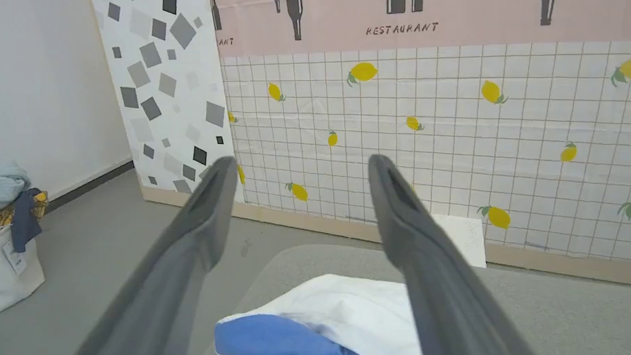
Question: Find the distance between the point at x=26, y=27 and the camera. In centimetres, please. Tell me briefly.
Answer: The point at x=26, y=27 is at a depth of 118.5 centimetres.

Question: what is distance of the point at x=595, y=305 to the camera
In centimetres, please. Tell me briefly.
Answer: The point at x=595, y=305 appears at a camera distance of 43.5 centimetres.

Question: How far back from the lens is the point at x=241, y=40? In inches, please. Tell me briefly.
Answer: In this image, the depth of the point at x=241, y=40 is roughly 38.4 inches.

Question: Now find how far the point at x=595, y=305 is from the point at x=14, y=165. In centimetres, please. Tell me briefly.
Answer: The point at x=14, y=165 and the point at x=595, y=305 sit about 140.2 centimetres from each other.

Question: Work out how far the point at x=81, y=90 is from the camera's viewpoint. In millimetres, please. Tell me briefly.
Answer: The z-distance from the camera to the point at x=81, y=90 is 1453 millimetres.

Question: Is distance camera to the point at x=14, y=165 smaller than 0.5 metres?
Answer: nope

